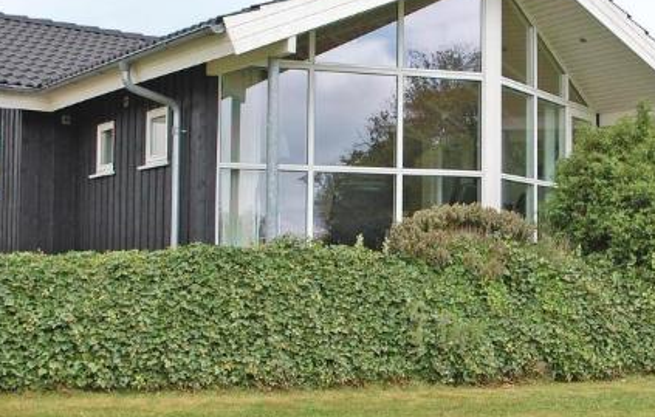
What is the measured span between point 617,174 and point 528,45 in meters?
3.89

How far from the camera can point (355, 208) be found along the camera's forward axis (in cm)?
1221

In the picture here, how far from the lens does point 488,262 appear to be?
9.90m

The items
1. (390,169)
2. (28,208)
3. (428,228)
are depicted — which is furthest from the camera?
(28,208)

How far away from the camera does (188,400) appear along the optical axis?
8516mm

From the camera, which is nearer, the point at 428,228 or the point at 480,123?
the point at 428,228

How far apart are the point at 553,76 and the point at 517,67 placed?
1.41 metres

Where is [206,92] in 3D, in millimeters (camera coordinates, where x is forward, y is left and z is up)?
(11735, 1384, 1350)

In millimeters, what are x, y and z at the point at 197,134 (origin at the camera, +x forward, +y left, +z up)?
(11760, 1494, 866)

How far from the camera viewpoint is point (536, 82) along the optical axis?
1429cm

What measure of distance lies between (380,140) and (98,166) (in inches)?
169

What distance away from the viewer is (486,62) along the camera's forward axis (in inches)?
513

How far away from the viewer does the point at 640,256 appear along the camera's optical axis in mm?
10626

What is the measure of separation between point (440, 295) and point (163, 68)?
14.1 ft

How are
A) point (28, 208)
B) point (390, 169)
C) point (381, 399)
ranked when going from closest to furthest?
point (381, 399) → point (390, 169) → point (28, 208)

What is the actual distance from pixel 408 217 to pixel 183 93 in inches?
125

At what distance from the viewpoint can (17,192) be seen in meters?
14.7

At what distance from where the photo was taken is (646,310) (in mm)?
10247

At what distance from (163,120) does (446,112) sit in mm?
3569

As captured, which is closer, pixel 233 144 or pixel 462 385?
pixel 462 385

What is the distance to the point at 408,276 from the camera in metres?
9.71

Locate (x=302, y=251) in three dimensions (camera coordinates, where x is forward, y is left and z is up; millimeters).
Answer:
(9595, 226, -413)
